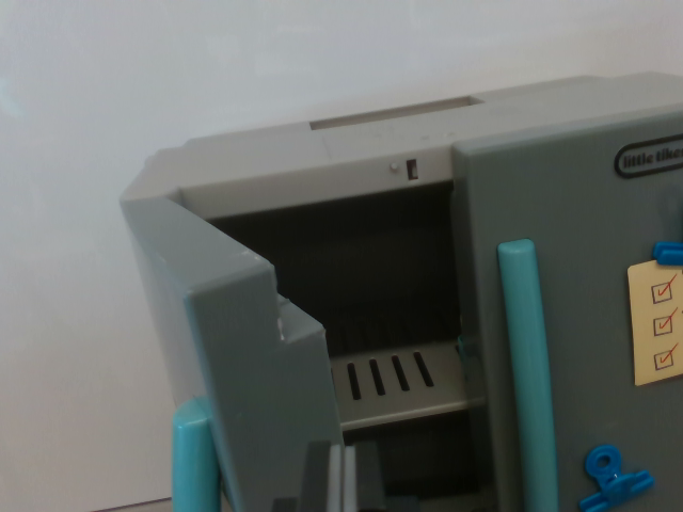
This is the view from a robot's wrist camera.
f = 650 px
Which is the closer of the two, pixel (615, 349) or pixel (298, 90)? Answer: Pixel (615, 349)
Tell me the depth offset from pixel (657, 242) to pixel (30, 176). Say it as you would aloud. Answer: Six inches
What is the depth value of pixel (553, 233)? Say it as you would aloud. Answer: Fourteen inches
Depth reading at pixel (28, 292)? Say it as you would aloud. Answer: Twenty-one inches
